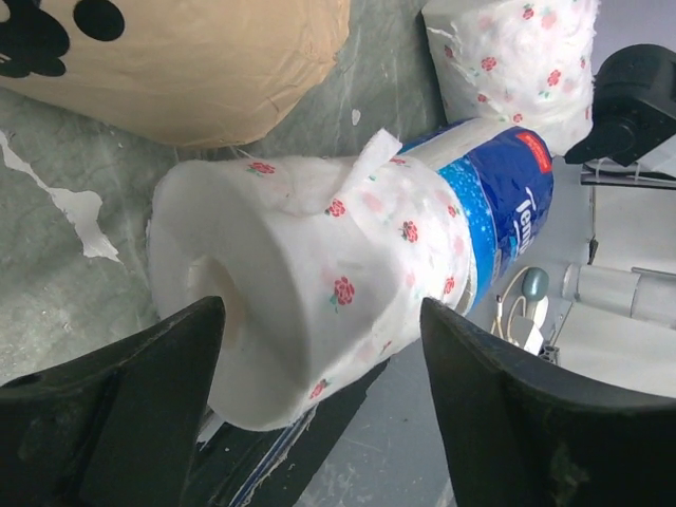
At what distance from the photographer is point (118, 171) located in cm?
17.9

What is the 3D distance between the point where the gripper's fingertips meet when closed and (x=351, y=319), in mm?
10

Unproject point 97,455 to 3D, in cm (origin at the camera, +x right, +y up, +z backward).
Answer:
(-3.6, -3.0, -6.1)

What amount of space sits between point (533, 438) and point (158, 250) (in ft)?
0.532

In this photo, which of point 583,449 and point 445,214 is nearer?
point 583,449

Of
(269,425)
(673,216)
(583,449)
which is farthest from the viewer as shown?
(673,216)

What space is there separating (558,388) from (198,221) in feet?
0.415

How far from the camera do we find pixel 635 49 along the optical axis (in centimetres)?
33.9

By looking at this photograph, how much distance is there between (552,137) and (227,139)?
0.795 feet

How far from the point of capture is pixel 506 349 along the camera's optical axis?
0.100 m

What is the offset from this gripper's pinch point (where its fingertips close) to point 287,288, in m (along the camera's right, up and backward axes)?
(-0.016, 0.009, 0.022)

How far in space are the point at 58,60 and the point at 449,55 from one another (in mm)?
247

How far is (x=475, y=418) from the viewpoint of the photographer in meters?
0.102

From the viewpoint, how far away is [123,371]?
77 millimetres

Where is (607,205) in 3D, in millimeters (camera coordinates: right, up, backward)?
(571, 107, -863)

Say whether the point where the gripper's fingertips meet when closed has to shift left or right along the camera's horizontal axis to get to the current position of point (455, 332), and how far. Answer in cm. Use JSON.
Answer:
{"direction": "right", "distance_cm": 3.2}

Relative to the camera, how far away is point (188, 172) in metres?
0.150

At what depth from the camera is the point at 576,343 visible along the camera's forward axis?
1.406 meters

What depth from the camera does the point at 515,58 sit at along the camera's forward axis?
257 mm

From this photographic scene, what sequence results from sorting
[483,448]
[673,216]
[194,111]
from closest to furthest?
[483,448]
[194,111]
[673,216]

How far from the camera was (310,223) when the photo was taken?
0.443 ft

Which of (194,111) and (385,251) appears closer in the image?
(194,111)

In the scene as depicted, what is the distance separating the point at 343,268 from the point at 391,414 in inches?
11.20

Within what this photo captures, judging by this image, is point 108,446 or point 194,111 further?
point 194,111

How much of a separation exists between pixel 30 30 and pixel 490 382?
131 millimetres

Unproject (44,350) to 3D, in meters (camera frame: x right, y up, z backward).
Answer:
(-0.122, -0.039, -0.171)

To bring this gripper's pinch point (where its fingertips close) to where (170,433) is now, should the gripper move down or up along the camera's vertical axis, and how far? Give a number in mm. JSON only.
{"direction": "down", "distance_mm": 22}
